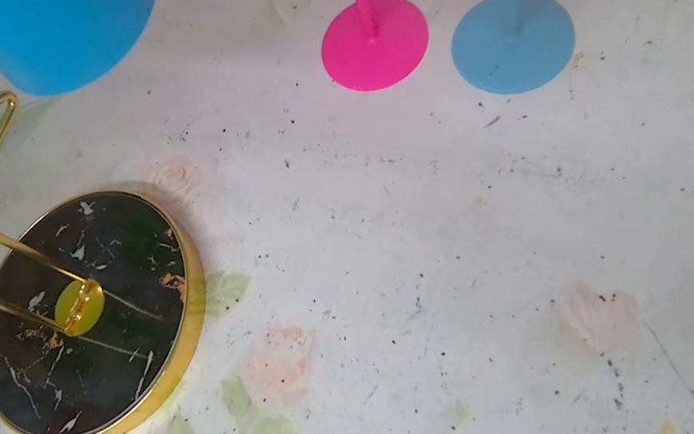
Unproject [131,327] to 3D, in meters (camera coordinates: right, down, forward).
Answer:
(-0.132, 0.064, 0.316)

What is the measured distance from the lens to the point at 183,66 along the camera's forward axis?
0.416m

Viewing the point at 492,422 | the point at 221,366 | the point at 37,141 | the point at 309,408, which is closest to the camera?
the point at 492,422

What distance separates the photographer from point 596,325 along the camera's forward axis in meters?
0.281

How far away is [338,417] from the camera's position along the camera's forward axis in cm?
29.0

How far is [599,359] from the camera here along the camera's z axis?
274mm

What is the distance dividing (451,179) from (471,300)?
0.072 m

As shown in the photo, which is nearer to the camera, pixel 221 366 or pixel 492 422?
pixel 492 422

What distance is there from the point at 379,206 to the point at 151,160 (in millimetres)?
175

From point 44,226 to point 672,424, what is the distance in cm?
38.9

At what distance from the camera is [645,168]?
1.009ft

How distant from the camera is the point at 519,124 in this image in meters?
0.334

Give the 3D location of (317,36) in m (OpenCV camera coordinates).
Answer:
(-0.023, -0.122, 0.397)

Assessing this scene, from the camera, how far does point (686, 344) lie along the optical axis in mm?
269

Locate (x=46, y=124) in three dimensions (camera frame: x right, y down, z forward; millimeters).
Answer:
(-245, -69, 427)

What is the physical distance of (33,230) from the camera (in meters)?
0.362

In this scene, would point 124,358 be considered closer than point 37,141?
Yes

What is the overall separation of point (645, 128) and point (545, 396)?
0.510ft

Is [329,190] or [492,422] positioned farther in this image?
[329,190]

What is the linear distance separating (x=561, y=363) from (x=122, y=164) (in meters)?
0.320

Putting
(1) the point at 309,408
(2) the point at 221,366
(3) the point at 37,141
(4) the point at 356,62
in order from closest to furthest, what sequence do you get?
1. (1) the point at 309,408
2. (2) the point at 221,366
3. (4) the point at 356,62
4. (3) the point at 37,141

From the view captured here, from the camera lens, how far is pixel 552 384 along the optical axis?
0.901 ft

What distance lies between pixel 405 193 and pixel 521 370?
11.7cm
